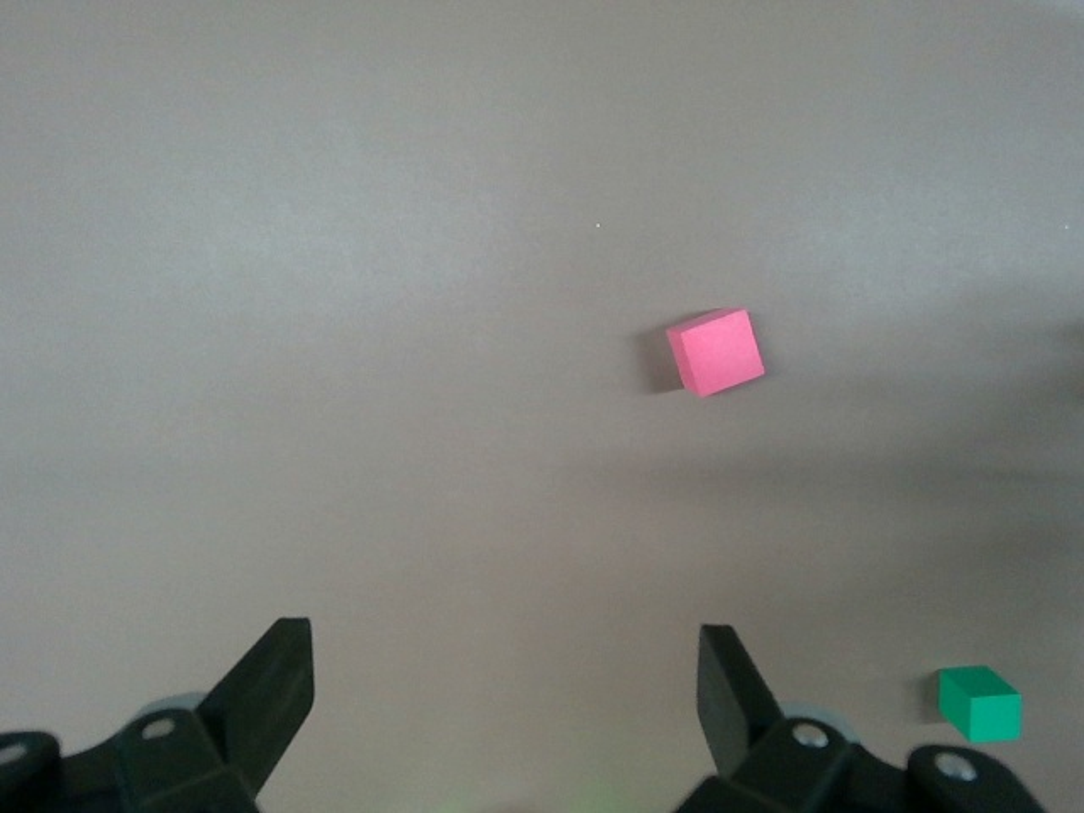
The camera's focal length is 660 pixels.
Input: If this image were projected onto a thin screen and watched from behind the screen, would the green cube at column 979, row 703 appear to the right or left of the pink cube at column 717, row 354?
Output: left
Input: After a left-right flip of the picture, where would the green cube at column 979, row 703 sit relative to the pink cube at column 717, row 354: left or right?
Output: left
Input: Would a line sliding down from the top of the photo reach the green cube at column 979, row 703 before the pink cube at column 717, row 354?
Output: no
